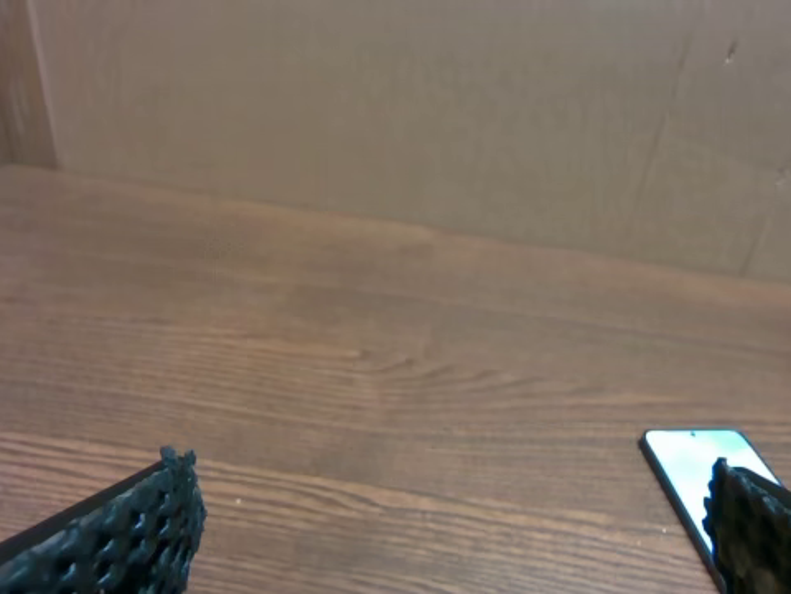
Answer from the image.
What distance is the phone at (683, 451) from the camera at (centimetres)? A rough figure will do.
34 centimeters
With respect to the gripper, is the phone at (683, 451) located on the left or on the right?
right
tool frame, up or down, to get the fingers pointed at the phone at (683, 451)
down
